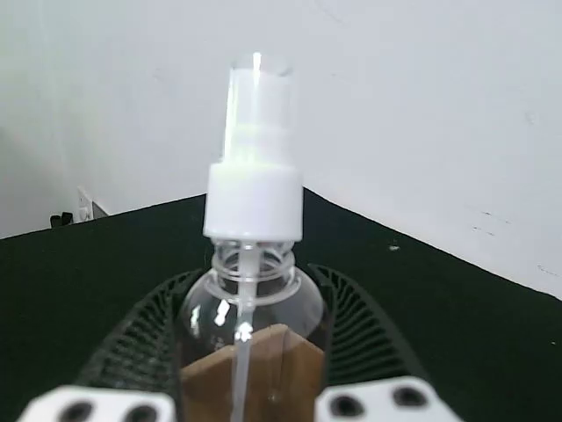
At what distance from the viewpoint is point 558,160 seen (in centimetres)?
27.8

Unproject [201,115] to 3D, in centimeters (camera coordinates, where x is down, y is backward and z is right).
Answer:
(-13.5, -58.6, -10.9)

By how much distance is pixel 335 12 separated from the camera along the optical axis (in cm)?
37.4

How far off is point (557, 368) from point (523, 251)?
10.8 cm

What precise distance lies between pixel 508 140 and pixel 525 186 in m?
0.037

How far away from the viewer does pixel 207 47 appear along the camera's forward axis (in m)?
0.528

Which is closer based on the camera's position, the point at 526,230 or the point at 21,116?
the point at 526,230

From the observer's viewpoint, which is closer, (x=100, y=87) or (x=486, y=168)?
(x=486, y=168)

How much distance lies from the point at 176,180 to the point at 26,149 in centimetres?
89.5

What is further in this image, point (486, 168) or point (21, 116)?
point (21, 116)

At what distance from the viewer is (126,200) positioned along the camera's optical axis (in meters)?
0.898

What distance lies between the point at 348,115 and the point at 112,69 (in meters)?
0.544

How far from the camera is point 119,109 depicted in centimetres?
78.1

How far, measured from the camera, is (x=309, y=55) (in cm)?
41.0

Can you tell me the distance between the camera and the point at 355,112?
0.389m

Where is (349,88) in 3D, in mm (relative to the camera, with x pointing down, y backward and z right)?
(-116, -386, 72)

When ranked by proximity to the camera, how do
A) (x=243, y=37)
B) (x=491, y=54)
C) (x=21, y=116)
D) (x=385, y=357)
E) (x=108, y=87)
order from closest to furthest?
(x=385, y=357) → (x=491, y=54) → (x=243, y=37) → (x=108, y=87) → (x=21, y=116)

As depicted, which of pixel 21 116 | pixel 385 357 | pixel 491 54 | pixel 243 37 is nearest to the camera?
pixel 385 357

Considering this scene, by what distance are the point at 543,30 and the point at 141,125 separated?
636 mm

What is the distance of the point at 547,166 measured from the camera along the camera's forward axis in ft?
0.930

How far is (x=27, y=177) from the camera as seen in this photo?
4.549ft

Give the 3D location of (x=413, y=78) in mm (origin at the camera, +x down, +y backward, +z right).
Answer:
(-109, -338, 116)

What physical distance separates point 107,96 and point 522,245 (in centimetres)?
76.4
